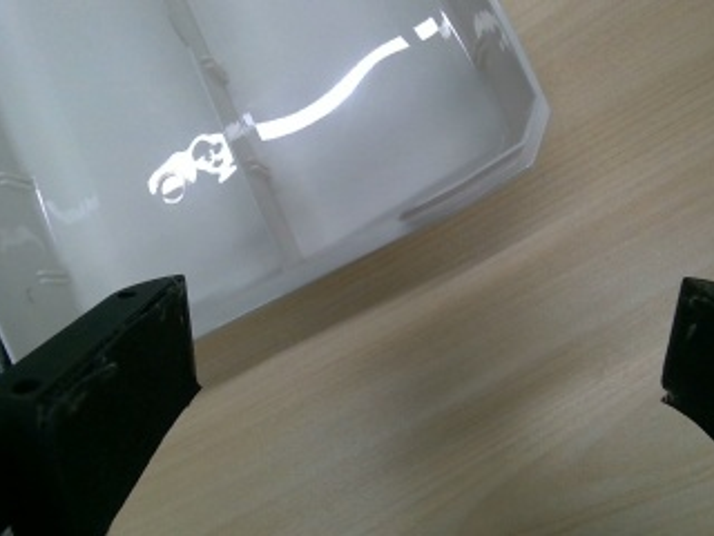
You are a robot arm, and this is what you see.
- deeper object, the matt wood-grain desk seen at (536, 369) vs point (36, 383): The matt wood-grain desk seen at (536, 369)
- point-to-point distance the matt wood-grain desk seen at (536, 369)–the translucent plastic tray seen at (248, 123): 13 centimetres
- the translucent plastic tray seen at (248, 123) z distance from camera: 17 centimetres
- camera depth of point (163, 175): 18 centimetres
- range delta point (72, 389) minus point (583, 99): -9 centimetres
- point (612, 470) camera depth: 14 centimetres
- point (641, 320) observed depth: 14 centimetres
